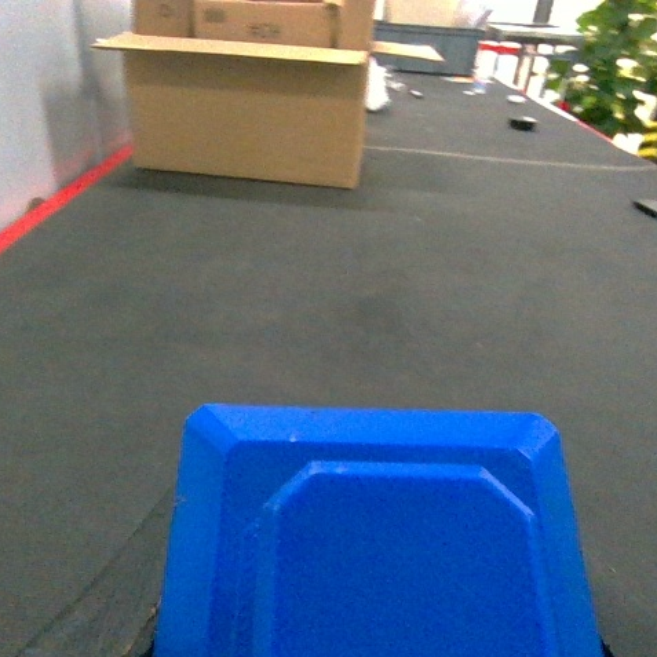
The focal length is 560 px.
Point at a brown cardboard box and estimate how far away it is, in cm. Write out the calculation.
Position in the image: (294, 24)
Edge pixels: (194, 21), (336, 25)
Size in the image = sqrt((336 - 194)^2 + (25 - 21)^2) = 142 px
Actual size ≈ 26.3 cm
Distance = focal length * actual size / size in the image = 560 * 26.3 / 142 = 103.7 cm
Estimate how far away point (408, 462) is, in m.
0.067
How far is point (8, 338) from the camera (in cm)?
62.0
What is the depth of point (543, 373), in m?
0.613
